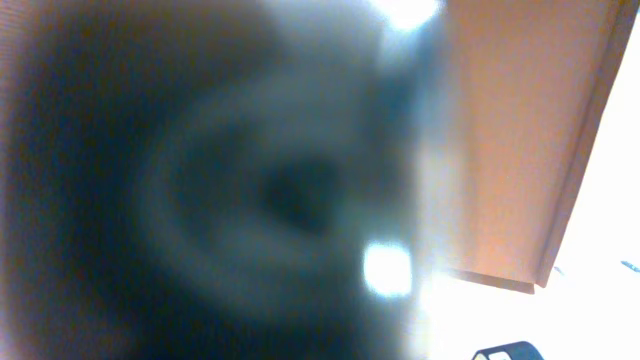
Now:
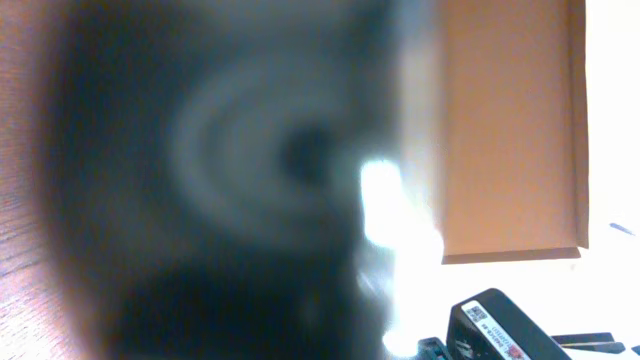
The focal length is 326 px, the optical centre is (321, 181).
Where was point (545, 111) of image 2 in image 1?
[549, 146]
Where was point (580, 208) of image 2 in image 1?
[549, 248]
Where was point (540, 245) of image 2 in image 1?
[501, 273]
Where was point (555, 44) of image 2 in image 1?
[581, 82]
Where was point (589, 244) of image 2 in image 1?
[547, 283]
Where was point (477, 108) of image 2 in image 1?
[486, 124]
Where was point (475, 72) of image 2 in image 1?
[496, 87]
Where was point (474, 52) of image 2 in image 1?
[502, 66]
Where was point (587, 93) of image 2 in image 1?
[594, 140]
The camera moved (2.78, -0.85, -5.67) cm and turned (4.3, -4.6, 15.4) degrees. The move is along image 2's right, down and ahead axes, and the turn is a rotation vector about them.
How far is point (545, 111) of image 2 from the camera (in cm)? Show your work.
Same point in image 1: (549, 146)
Lens distortion: small
Corrected for the turn = (549, 146) rotated by (-4.3, 4.6, -15.4) degrees = (571, 103)
Shift in x = 571 - 545 = 26 px
Pixels from centre = 571 - 321 = 250 px
Depth = (focal length * move right - pixels from centre * move ahead) / shift = (326 * 2.78 - 250 * (-5.67)) / 26 = (906.28 - (-1417.5)) / 26 = 2323.78 / 26 = 89.4 cm
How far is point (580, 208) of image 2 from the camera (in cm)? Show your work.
Same point in image 1: (549, 248)
Lens distortion: small
Corrected for the turn = (549, 248) rotated by (-4.3, 4.6, -15.4) degrees = (607, 207)
Shift in x = 607 - 580 = 27 px
Pixels from centre = 607 - 321 = 286 px
Depth = (focal length * move right - pixels from centre * move ahead) / shift = (326 * 2.78 - 286 * (-5.67)) / 27 = (906.28 - (-1621.62)) / 27 = 2527.9 / 27 = 93.6 cm
